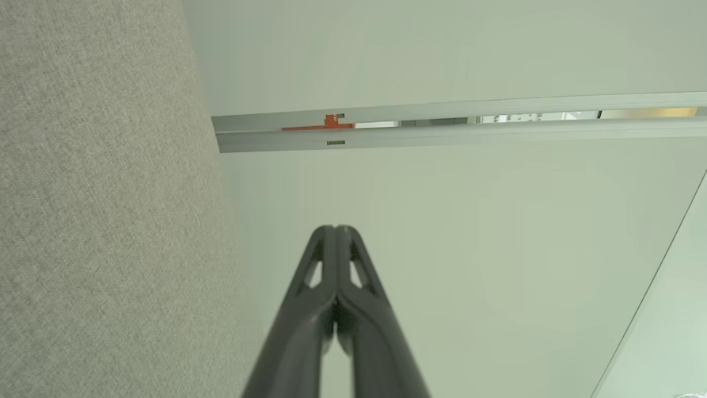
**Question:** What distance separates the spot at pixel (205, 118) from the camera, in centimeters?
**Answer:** 38.2 cm

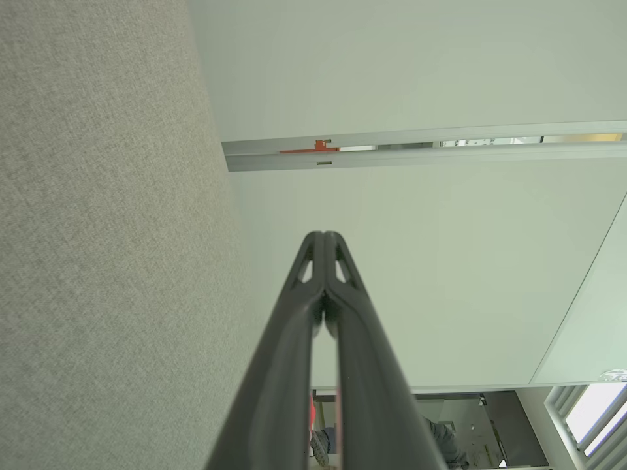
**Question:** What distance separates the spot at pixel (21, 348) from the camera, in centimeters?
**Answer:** 14.7 cm

